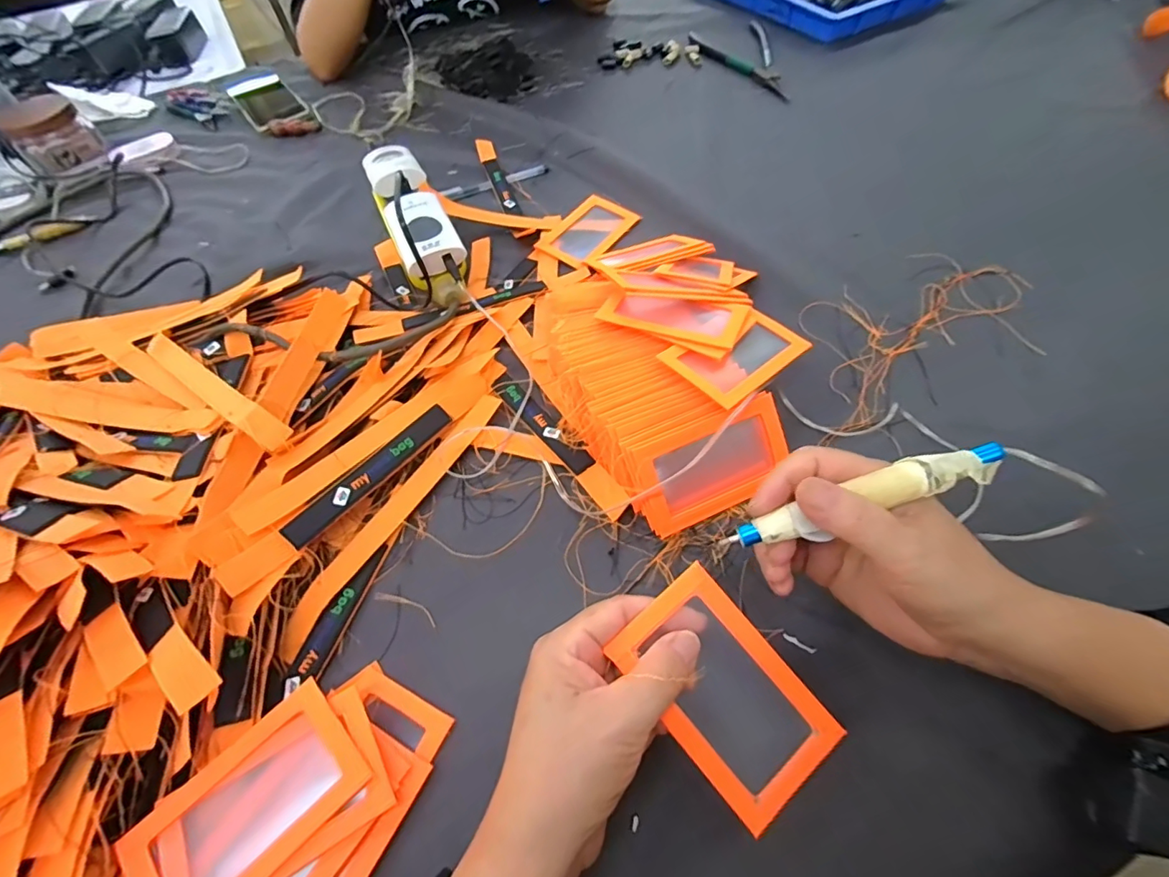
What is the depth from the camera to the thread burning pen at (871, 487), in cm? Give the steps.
Edges: (725, 544), (1002, 447)
Physical span parallel to the image plane ≈ 13.8 cm
Span in the image = √((1002 - 725)² + (544 - 447)²) = 293 px
Focal length ≈ 500 px
Distance from the camera = focal length · physical span / span in the image = 500 · 13.8 / 293 = 23.5 cm
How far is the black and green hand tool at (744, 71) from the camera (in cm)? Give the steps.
Edges: (688, 42), (787, 97)
Physical span parallel to the image plane ≈ 16.2 cm
Span in the image = √((787 - 688)² + (97 - 42)²) = 113 px
Distance from the camera = focal length · physical span / span in the image = 500 · 16.2 / 113 = 71.7 cm
